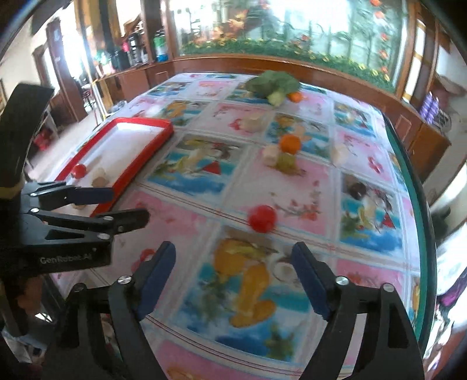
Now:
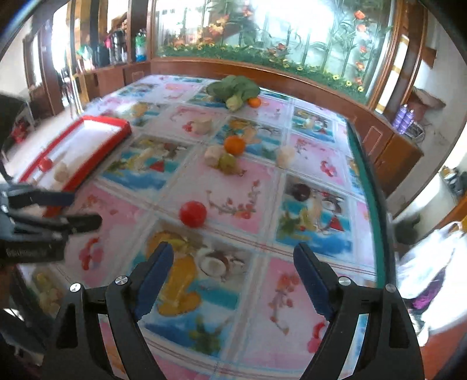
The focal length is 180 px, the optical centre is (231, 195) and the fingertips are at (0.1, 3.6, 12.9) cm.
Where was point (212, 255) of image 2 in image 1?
[283, 260]
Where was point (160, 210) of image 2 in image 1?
[223, 216]
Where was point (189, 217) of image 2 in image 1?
[258, 222]
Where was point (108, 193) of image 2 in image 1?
[160, 199]
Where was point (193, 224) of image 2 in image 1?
[263, 229]
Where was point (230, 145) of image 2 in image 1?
[287, 144]
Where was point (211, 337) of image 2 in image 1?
[284, 343]
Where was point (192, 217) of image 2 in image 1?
[262, 221]
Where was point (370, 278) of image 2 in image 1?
[417, 274]
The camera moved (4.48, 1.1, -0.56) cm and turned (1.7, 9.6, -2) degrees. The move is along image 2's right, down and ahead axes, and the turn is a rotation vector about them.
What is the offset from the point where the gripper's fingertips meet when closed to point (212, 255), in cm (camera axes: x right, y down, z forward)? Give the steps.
Same point in image 1: (283, 260)
Lens distortion: too large to triangulate
Estimated depth ≈ 18.9 cm
Right of the camera ≈ -2.1 cm
Down from the camera ≈ 6.7 cm
From the fingertips = (right, down, depth) - fingertips = (-2.1, 6.7, 18.9) - (0.1, 3.6, 12.9) = (-2.2, 3.1, 6.0) cm
Between the fingers? no
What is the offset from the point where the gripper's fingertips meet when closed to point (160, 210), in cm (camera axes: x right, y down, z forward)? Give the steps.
Same point in image 1: (223, 216)
Lens distortion: too large to triangulate
Estimated depth ≈ 21.6 cm
Right of the camera ≈ -9.2 cm
Down from the camera ≈ 2.0 cm
From the fingertips = (right, down, depth) - fingertips = (-9.2, 2.0, 21.6) - (0.1, 3.6, 12.9) = (-9.3, -1.6, 8.7) cm
Between the fingers? no
